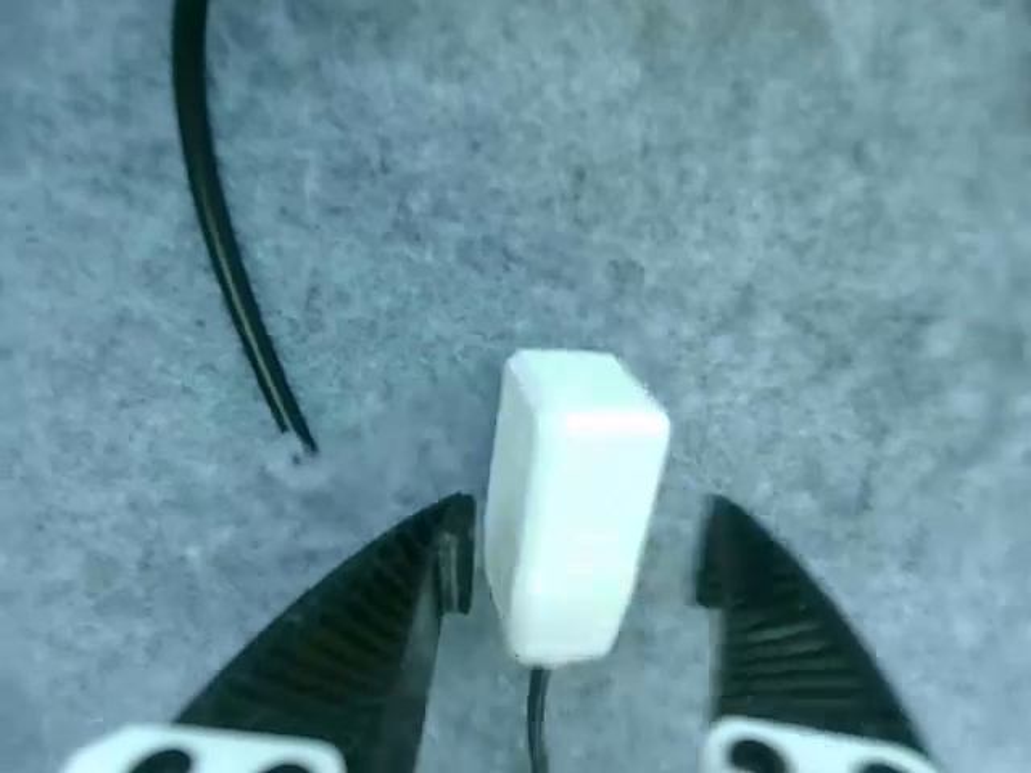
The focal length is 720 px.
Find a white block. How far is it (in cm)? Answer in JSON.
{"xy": [572, 435], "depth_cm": 11.3}
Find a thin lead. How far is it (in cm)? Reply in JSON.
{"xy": [537, 715], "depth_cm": 16.1}
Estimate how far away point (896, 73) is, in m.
0.123
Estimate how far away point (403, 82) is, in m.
0.127
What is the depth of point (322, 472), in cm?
15.1
